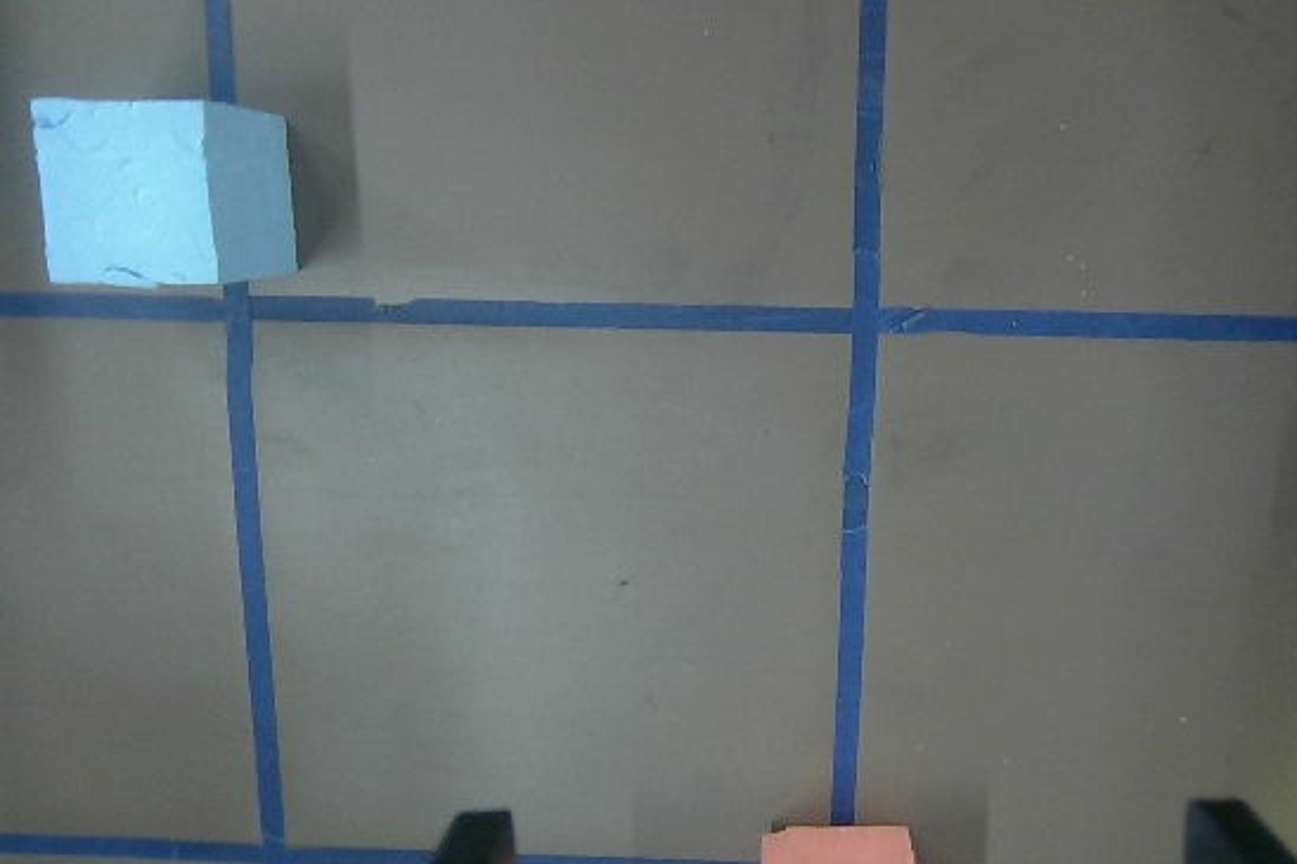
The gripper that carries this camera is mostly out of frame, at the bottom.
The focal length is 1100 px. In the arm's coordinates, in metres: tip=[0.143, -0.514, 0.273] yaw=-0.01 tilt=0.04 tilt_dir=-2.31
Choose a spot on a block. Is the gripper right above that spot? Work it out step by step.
Block: at (159, 190)
Going straight down, the gripper lands at: (817, 489)
Offset right in the picture ≈ -0.215 m
Offset up in the picture ≈ 0.116 m
Picture right, in the arm's axes = (cos(yaw), sin(yaw)) = (cos(-0.01), sin(-0.01)) = (1.000, -0.010)
Picture up, in the arm's axes = (-sin(yaw), cos(yaw)) = (0.010, 1.000)
Move = offset right · picture right + offset up · picture up = -0.215 · (1.000, -0.010) + 0.116 · (0.010, 1.000) = (-0.214, 0.118) m
New position = tip + move = (0.143, -0.514) + (-0.214, 0.118) = (-0.071, -0.396) m
Distance to move = √((-0.214)² + 0.118²) = 0.244 m
Lined up (within 0.02 m)? 0.244 ≥ 0.02, so no
